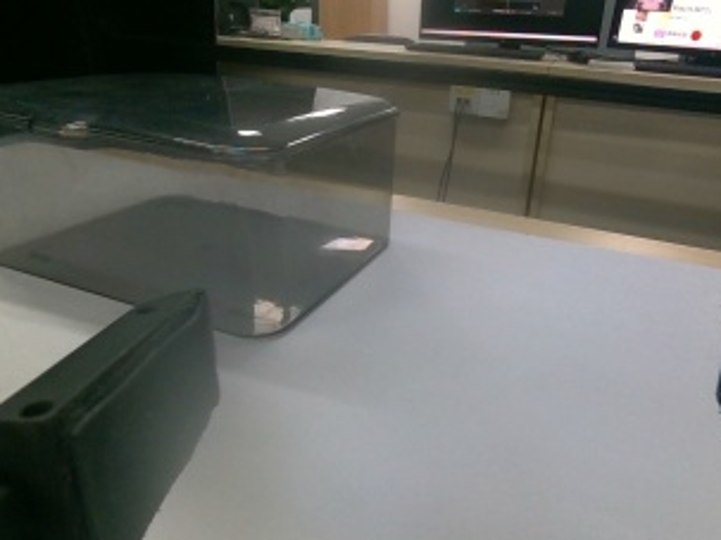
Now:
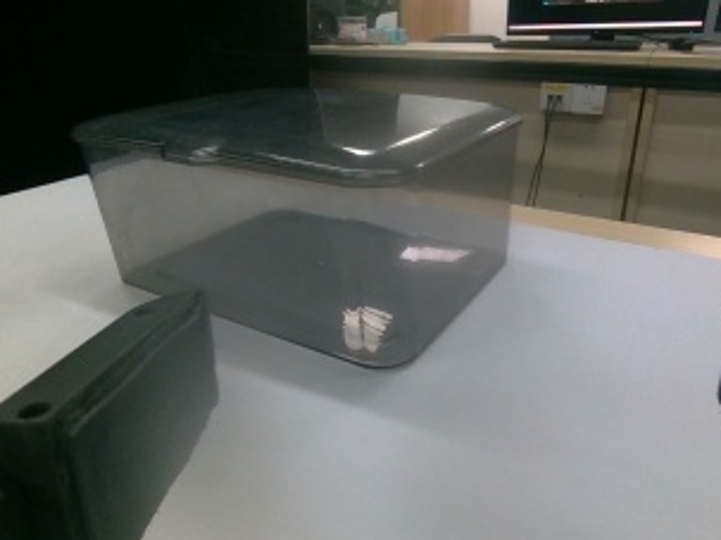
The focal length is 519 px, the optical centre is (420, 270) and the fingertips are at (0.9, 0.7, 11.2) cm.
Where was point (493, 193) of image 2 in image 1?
[372, 179]
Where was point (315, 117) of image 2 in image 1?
[195, 99]
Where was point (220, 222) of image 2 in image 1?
[96, 199]
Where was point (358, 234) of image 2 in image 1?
[241, 216]
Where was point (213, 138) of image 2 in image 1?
[86, 114]
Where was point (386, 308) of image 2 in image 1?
[263, 282]
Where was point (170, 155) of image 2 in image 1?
[38, 129]
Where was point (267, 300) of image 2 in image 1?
[149, 278]
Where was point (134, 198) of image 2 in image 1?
[2, 175]
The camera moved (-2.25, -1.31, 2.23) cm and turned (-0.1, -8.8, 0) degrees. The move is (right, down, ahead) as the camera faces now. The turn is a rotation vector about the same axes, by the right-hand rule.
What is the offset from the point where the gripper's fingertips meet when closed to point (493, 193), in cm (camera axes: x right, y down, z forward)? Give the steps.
Match in image 1: (372, 179)
Lens distortion: small
Without the rotation = (372, 179) rotated by (0.1, 8.8, 0) degrees = (452, 178)
Parallax in x = 452 − 493 = -41 px
Pixels from centre = 452 − 420 = 32 px
Depth = (focal length × move right − pixels from centre × move ahead) ÷ parallax = (519 × (-2.25) − 32 × 2.23) ÷ (-41) = (-1167.75 − 71.36) ÷ (-41) = -1239.11 ÷ (-41) = 30.2 cm
Right of the camera = (x − centre x) × depth ÷ focal length = (493 − 420) × 30.2 ÷ 519 = 4.2 cm
Down from the camera = (y − centre y) × depth ÷ focal length = (193 − 270) × 30.2 ÷ 519 = -4.5 cm
From the fingertips = (right, down, depth) − fingertips = (4.2, -4.5, 30.2) − (0.9, 0.7, 11.2) = (3.3, -5.2, 19.0) cm
Between the fingers? no
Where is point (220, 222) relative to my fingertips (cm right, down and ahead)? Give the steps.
Match in image 1: (96, 199)
Lens distortion: small, but the point shifts too little to triangulate reliably
Estimated depth ≈ 26.5 cm
Right of the camera = (x − centre x) × depth ÷ focal length = (220 − 420) × 26.5 ÷ 519 = -10.2 cm
Down from the camera = (y − centre y) × depth ÷ focal length = (222 − 270) × 26.5 ÷ 519 = -2.5 cm
From the fingertips = (right, down, depth) − fingertips = (-10.2, -2.5, 26.5) − (0.9, 0.7, 11.2) = (-11.1, -3.2, 15.3) cm
Between the fingers? no
